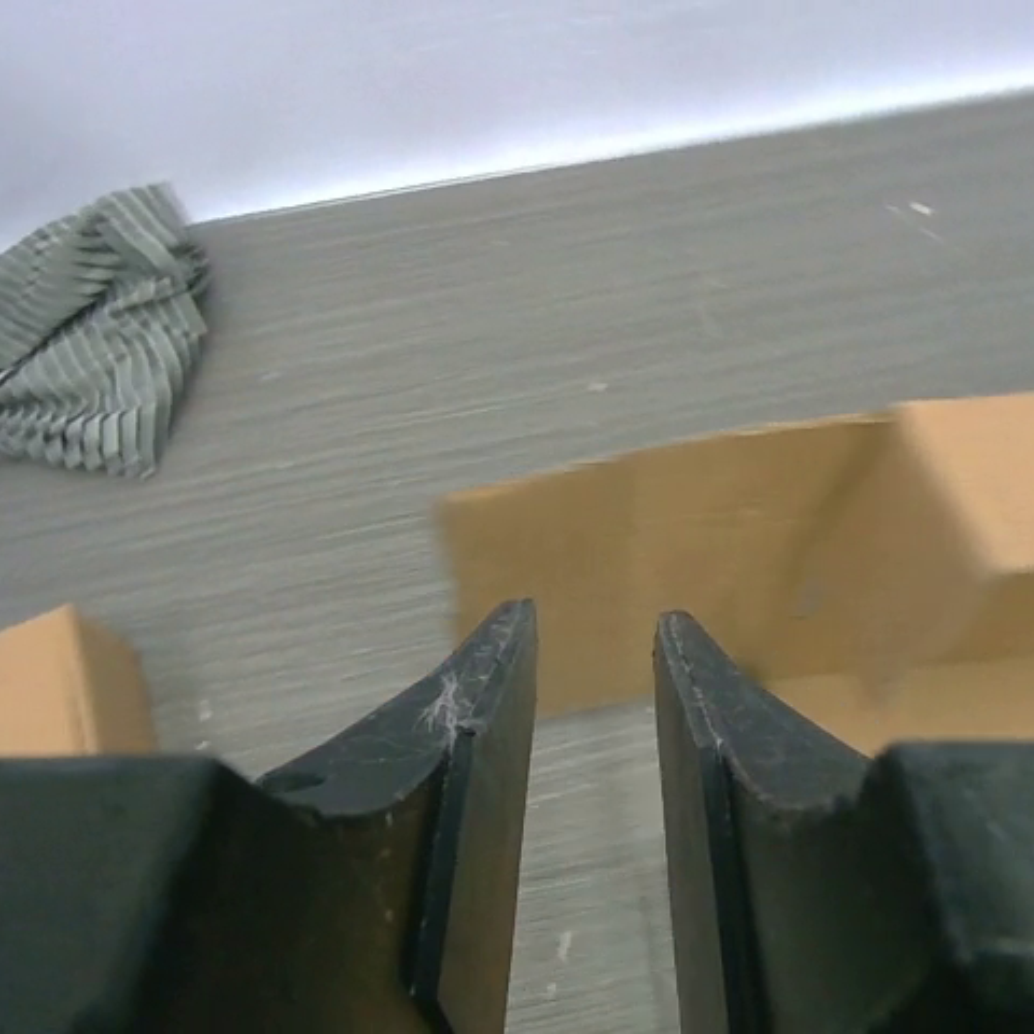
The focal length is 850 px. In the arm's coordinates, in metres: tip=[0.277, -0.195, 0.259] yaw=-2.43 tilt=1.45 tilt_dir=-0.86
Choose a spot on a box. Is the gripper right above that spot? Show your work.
Box: at (50, 688)
Spot straight below the gripper: (616, 875)
Gap right in the image ≈ -0.234 m
Gap up in the image ≈ 0.062 m
Image right, in the arm's axes = (cos(yaw), sin(yaw)) = (cos(-2.43), sin(-2.43)) = (-0.757, -0.653)
Image up, in the arm's axes = (-sin(yaw), cos(yaw)) = (0.653, -0.757)
Move = gap right × image right + gap up × image up = -0.234 × (-0.757, -0.653) + 0.062 × (0.653, -0.757) = (0.218, 0.106) m
New position = tip + move = (0.277, -0.195) + (0.218, 0.106) = (0.495, -0.089) m
Length of the move = √(0.218² + 0.106²) = 0.242 m
Lined up (within 0.02 m)? 0.242 ≥ 0.02, so no
